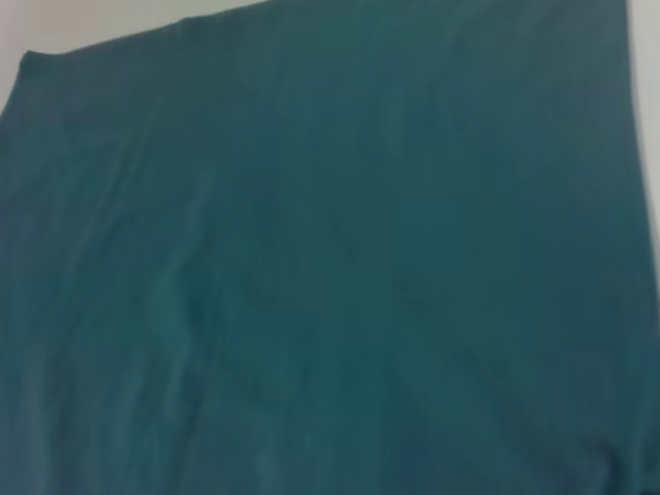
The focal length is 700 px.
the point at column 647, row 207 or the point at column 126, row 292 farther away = the point at column 126, row 292
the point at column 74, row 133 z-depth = 58.8 cm
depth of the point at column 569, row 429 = 29.7 cm
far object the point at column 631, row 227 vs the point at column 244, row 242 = the point at column 244, row 242
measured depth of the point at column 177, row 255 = 45.3 cm
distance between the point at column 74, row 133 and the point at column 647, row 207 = 44.6 cm
